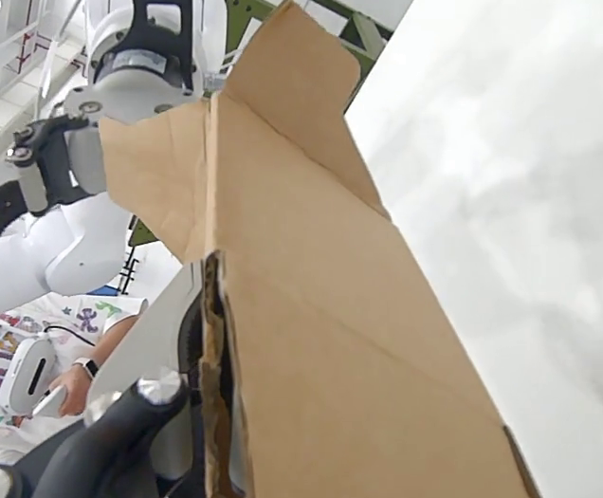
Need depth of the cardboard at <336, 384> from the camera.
That's 73 millimeters.

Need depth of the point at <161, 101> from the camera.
That's 228 millimeters.

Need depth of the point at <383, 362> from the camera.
That's 85 millimeters.

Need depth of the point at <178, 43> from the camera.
That's 252 millimeters.

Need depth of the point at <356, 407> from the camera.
That's 73 millimeters.

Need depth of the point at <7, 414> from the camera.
That's 776 millimeters.

